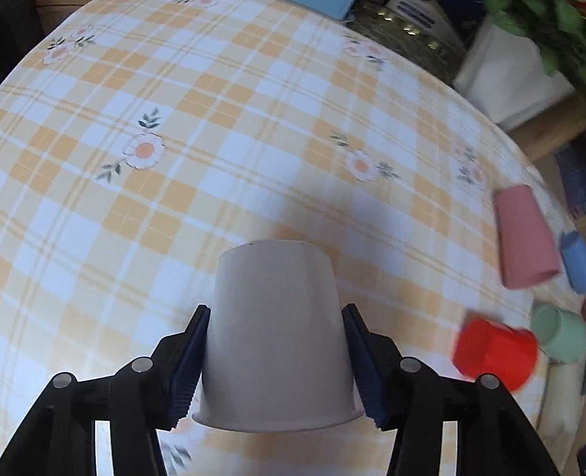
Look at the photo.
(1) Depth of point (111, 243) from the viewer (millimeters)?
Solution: 153
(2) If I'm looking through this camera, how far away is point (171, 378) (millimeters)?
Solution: 67
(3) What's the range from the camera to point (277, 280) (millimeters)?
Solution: 97
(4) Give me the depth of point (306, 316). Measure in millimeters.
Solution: 91
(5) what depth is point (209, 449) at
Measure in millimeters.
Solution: 137
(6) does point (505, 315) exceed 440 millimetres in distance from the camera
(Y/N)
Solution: N
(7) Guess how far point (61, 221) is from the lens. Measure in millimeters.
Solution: 144
